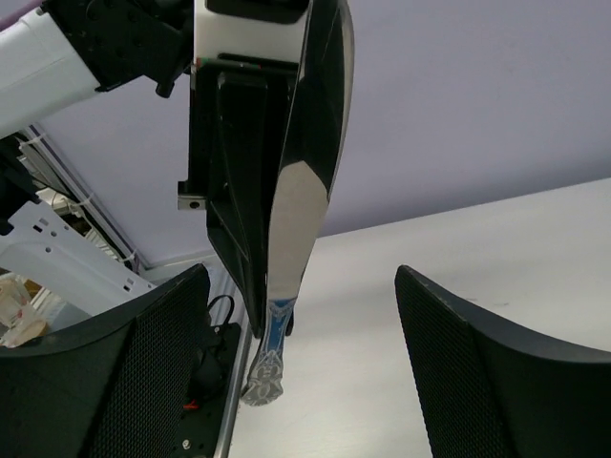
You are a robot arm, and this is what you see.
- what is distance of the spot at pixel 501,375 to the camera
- approximately 71 mm
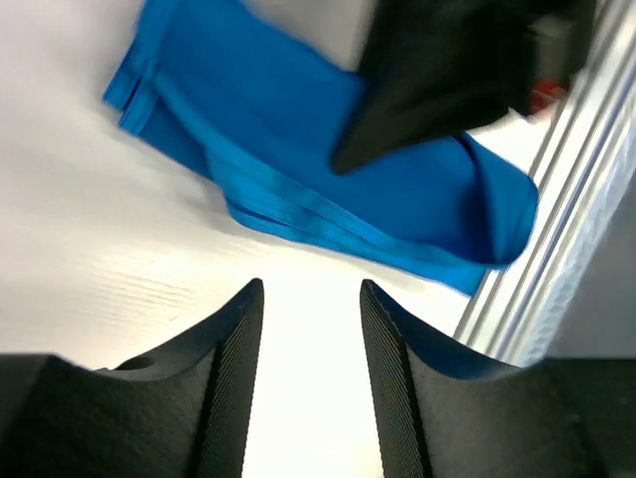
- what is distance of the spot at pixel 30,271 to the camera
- approximately 176 mm
